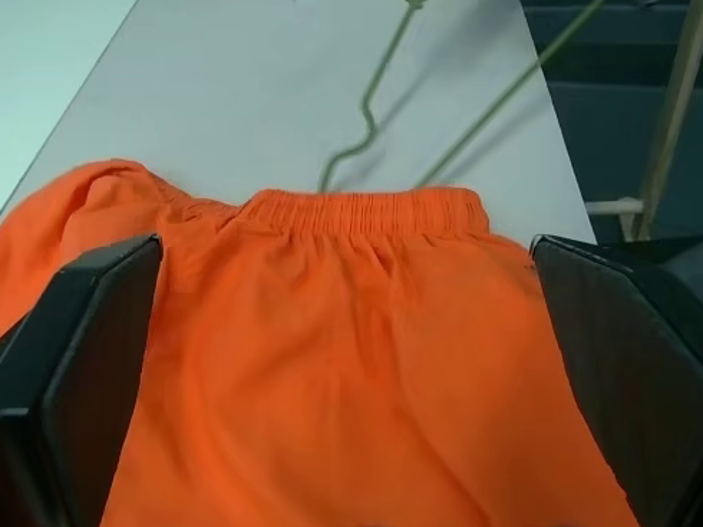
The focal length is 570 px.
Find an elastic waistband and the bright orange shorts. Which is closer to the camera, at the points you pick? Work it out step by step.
Elastic waistband: at (426, 210), depth ≈ 28.3 cm
Bright orange shorts: at (353, 364), depth ≈ 24.1 cm
Depths: 24.1 < 28.3
Answer: bright orange shorts
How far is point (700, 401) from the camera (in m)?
0.064
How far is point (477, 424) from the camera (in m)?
0.208
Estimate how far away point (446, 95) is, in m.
0.368
